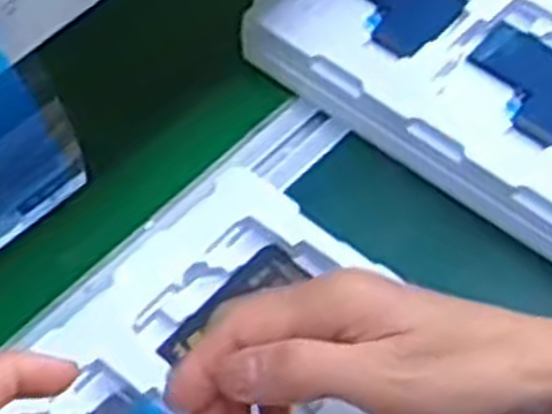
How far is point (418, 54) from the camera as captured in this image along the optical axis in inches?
23.40

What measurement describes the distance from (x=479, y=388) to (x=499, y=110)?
26.5cm

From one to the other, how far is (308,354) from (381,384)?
26 mm

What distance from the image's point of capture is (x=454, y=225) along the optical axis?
1.932ft

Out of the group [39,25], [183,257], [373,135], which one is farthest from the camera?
[373,135]

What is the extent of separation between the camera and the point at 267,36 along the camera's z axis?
602 mm

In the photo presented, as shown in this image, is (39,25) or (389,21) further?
(389,21)

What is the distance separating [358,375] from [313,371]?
0.015 m

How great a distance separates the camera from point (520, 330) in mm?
353

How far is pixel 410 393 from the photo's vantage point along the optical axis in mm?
336

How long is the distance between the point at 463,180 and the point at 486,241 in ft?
0.138

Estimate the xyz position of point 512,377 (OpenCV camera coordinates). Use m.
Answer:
(0.081, 0.058, 0.345)

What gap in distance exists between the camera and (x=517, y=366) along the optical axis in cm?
34.7

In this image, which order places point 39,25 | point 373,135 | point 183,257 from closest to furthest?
point 39,25, point 183,257, point 373,135

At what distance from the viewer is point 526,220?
54.8cm

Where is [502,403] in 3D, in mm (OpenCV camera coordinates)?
(78, 67, 344)

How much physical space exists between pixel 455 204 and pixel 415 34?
10.3cm

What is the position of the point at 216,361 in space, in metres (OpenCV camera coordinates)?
(-0.021, 0.054, 0.352)

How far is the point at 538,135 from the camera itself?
56.5 cm

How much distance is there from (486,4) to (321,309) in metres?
0.324

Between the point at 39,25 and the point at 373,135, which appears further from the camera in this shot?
the point at 373,135

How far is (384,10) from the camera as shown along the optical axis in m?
0.618
